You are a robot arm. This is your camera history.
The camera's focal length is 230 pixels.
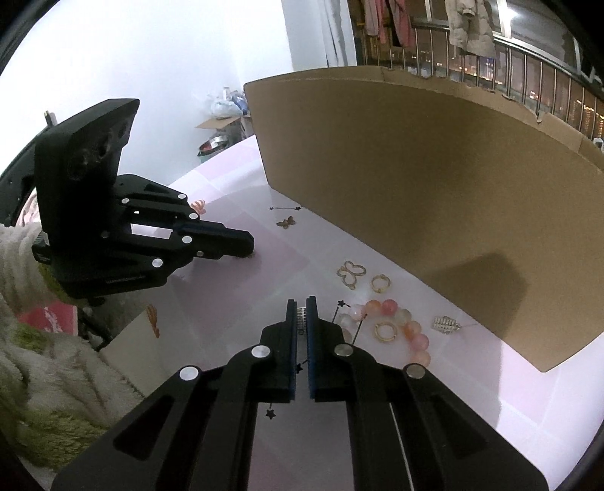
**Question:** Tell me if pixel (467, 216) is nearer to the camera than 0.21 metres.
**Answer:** yes

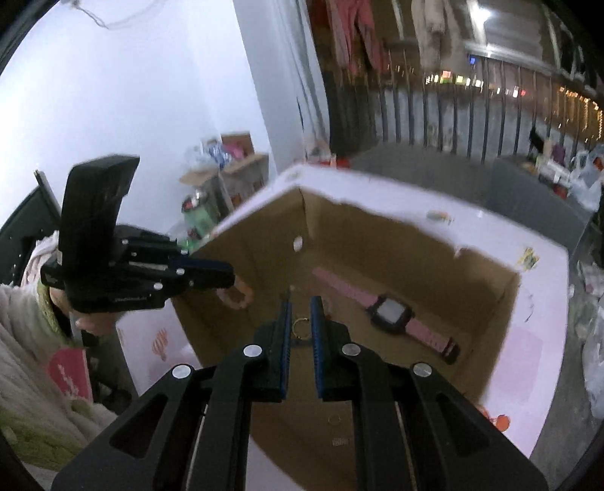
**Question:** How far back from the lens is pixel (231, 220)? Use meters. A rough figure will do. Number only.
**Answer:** 0.52

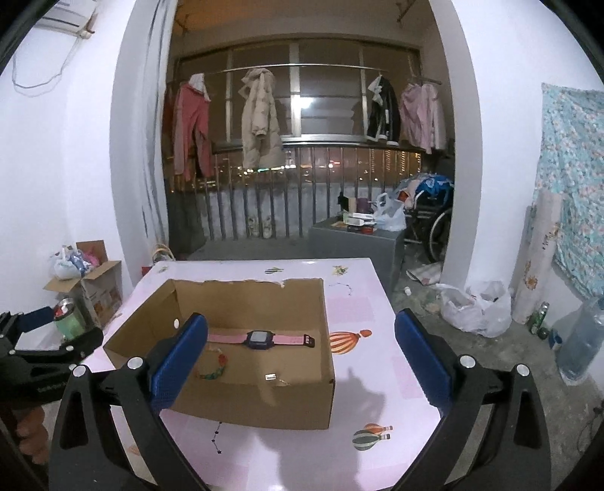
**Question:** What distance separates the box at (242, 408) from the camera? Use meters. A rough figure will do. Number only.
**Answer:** 0.22

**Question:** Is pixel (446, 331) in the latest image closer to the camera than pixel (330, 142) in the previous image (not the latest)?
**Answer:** yes

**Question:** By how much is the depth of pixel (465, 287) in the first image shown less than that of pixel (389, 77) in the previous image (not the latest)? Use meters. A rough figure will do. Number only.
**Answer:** 1.48

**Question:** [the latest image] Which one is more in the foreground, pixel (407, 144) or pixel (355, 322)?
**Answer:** pixel (355, 322)

